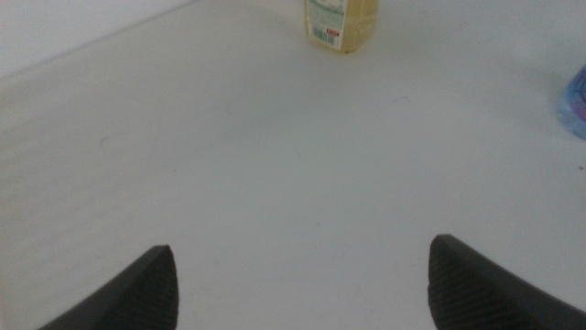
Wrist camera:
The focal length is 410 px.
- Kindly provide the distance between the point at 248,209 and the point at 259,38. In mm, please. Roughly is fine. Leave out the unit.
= 190
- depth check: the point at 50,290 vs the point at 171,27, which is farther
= point at 171,27
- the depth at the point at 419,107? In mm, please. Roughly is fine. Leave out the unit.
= 379
